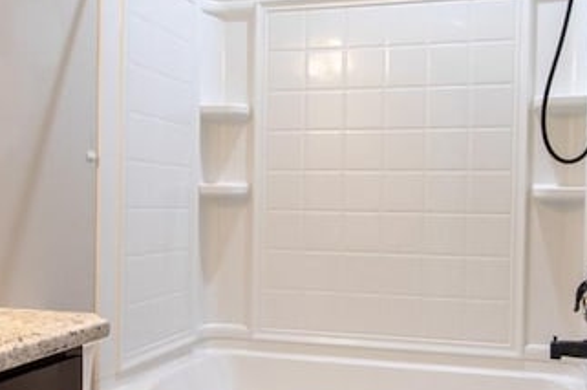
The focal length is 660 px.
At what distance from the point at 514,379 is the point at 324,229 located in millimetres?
950

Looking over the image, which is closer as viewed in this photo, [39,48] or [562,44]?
[39,48]

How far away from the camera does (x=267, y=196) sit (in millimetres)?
2823

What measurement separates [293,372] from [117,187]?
107 cm

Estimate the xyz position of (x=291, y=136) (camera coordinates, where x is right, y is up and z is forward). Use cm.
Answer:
(-1, 25, 280)

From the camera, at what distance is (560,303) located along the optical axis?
2.46 meters

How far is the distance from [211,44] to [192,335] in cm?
126

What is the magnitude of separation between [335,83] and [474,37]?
0.58 m

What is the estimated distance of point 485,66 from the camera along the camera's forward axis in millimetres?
2570

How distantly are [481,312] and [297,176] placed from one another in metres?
0.93

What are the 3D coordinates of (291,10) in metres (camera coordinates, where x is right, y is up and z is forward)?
(-0.01, 0.78, 2.81)

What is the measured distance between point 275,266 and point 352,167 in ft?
1.76

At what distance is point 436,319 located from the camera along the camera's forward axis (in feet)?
8.57

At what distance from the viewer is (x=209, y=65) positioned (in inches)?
114

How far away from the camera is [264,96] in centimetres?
283

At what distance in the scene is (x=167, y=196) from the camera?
255cm

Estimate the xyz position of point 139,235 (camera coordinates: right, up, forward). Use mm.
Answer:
(-546, -145, 2344)

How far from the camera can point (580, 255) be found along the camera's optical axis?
2.42 m

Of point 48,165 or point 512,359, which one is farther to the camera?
point 512,359

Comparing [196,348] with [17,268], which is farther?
[196,348]

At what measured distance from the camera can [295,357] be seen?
8.84 ft
